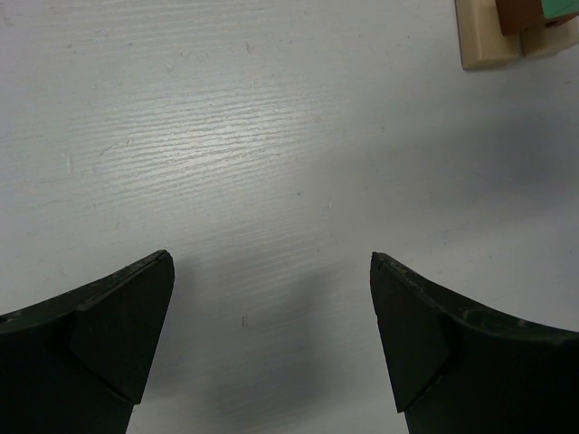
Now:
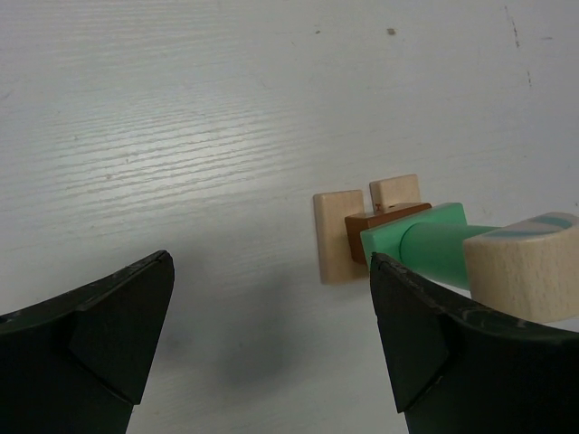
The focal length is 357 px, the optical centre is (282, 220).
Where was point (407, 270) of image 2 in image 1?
on the gripper
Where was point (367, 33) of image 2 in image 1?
out of view
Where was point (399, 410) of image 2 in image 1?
on the gripper
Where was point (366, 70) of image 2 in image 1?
out of view
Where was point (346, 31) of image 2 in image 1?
out of view
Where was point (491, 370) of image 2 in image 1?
on the gripper
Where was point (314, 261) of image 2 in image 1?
[455, 46]
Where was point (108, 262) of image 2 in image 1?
[253, 22]
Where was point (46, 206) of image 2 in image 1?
out of view
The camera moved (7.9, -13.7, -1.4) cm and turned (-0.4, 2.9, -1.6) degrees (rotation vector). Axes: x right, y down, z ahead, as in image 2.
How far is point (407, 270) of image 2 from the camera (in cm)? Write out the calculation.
In image 1: it moves with the camera, so can't triangulate
Estimated depth ≈ 11.7 cm
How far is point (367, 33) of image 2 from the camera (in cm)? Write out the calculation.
In image 1: out of view, so can't triangulate
Estimated depth ≈ 24.4 cm
